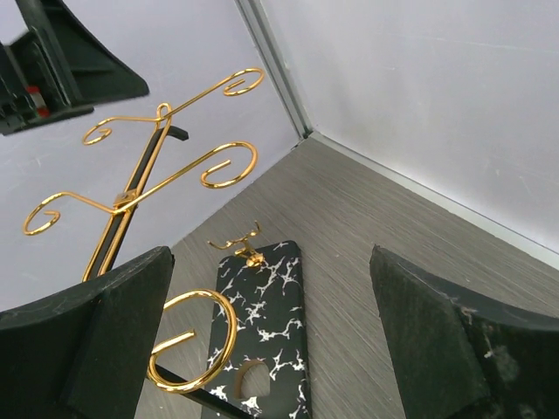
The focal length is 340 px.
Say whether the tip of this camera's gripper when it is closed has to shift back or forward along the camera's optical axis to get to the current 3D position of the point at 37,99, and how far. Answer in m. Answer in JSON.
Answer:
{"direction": "forward", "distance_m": 0.081}

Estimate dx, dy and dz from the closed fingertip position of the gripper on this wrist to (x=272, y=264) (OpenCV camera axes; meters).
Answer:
(-0.001, 0.061, 0.378)

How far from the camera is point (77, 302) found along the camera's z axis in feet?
0.278

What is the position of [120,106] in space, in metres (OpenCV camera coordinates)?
(-0.261, -0.181, 0.575)

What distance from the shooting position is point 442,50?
0.349 meters

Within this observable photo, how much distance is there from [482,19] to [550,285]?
0.290m

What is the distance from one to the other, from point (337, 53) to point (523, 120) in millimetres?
271

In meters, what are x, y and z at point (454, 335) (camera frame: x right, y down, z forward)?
(0.042, 0.029, 0.080)

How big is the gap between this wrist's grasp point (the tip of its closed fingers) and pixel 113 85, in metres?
0.203

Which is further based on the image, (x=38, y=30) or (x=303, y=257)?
(x=303, y=257)

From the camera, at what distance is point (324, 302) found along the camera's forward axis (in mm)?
475

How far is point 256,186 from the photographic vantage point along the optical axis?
2.289ft

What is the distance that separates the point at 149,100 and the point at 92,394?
58.9 centimetres

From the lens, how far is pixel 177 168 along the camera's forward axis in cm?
68.2

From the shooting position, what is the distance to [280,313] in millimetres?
471

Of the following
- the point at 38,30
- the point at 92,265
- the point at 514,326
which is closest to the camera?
the point at 514,326

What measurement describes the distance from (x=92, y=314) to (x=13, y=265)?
678mm

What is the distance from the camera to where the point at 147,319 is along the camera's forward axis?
12.2 centimetres

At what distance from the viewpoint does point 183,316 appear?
22.10 inches

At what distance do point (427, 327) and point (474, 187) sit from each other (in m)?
0.424

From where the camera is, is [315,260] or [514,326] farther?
[315,260]

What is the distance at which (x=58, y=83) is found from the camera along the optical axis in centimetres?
22.0

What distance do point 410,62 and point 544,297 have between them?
11.88 inches

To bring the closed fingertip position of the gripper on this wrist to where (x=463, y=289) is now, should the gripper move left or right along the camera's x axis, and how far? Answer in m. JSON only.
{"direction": "right", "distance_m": 0.056}

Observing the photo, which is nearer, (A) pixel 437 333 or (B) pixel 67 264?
(A) pixel 437 333

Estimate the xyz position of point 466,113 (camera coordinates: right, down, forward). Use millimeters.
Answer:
(214, -112, 378)

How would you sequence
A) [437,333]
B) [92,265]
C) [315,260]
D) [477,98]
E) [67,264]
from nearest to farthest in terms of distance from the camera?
1. [437,333]
2. [92,265]
3. [477,98]
4. [315,260]
5. [67,264]
